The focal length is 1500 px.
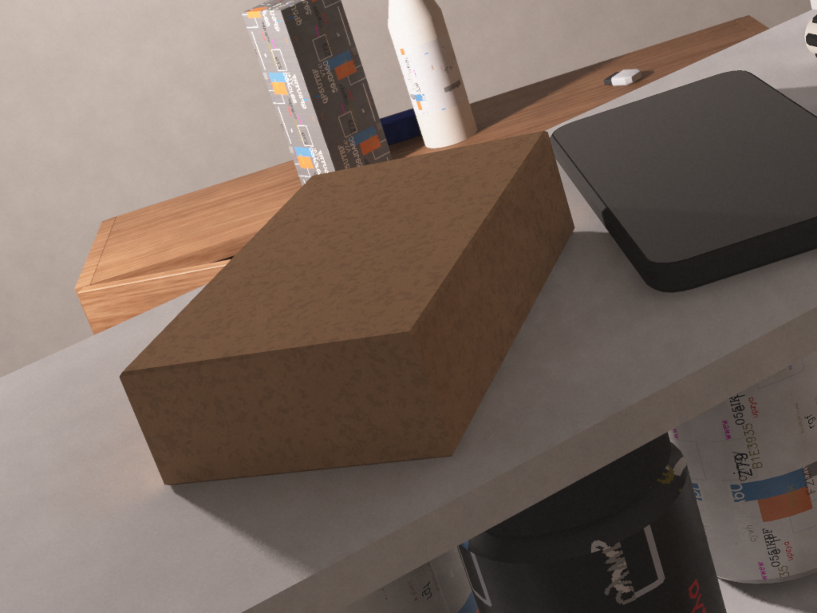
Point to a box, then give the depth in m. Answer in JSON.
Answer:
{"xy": [357, 318], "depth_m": 0.344}

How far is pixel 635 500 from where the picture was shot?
382 mm

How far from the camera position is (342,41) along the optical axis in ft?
5.17

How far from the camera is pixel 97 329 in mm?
1573

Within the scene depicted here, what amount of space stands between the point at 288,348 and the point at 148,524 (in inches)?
2.21

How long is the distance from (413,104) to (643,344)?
129.7 centimetres

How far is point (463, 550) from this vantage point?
0.40 meters

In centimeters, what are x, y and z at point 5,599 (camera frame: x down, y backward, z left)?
(6.7, -34.2, 9.2)

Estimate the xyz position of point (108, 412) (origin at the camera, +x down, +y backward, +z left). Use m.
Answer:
(0.030, -0.426, 0.085)

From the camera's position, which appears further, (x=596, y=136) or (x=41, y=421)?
(x=596, y=136)

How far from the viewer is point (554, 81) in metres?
1.74

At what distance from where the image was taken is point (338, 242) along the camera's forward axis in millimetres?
397

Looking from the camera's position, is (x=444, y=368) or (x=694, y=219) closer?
(x=444, y=368)

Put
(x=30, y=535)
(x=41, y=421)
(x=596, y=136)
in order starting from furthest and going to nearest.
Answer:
1. (x=596, y=136)
2. (x=41, y=421)
3. (x=30, y=535)

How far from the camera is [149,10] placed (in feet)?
8.93

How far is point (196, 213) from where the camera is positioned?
66.67 inches

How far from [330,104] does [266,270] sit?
1.20 m

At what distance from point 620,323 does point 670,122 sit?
0.418 feet
